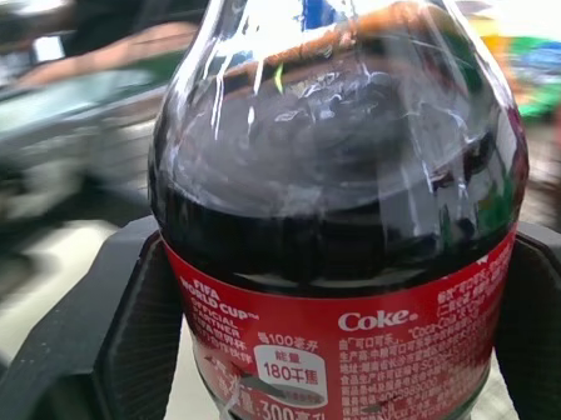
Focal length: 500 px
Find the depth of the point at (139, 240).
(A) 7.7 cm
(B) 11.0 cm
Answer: A
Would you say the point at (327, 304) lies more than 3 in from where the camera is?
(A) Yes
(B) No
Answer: B
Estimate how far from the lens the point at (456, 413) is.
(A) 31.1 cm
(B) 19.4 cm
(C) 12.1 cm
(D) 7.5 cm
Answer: D
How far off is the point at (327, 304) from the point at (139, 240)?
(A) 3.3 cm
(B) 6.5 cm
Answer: A
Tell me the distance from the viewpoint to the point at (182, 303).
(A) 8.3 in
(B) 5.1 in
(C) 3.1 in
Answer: C
